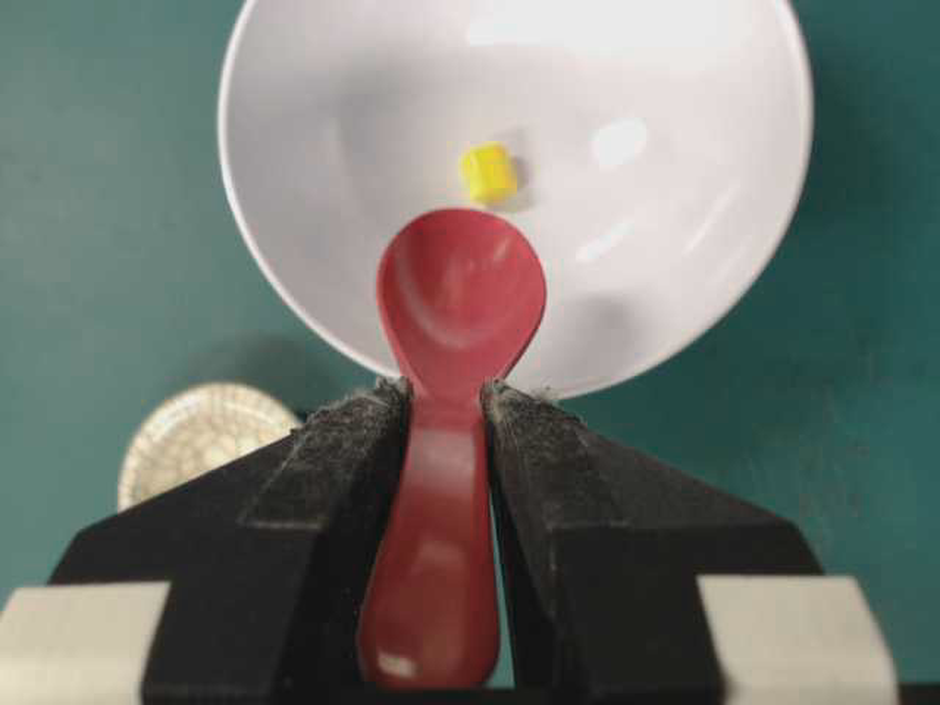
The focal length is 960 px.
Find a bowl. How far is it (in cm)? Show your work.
Position in the image: (295, 221)
Edges: (228, 199), (798, 199)
Span in pixels = 798 − 228 = 570 px
Real span ≈ 14.4 cm
Depth = focal length × real span ÷ span in pixels = 960 × 14.4 ÷ 570 = 24.3 cm
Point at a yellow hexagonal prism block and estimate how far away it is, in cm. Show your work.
Position in the image: (488, 172)
Edges: (460, 174), (517, 174)
Span in pixels = 517 − 460 = 57 px
Real span ≈ 1.8 cm
Depth = focal length × real span ÷ span in pixels = 960 × 1.8 ÷ 57 = 30.3 cm
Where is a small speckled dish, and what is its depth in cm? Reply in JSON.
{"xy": [199, 432], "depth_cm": 29.0}
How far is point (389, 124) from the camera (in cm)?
29.8
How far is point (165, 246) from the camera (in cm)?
32.0
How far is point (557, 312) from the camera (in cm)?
28.2
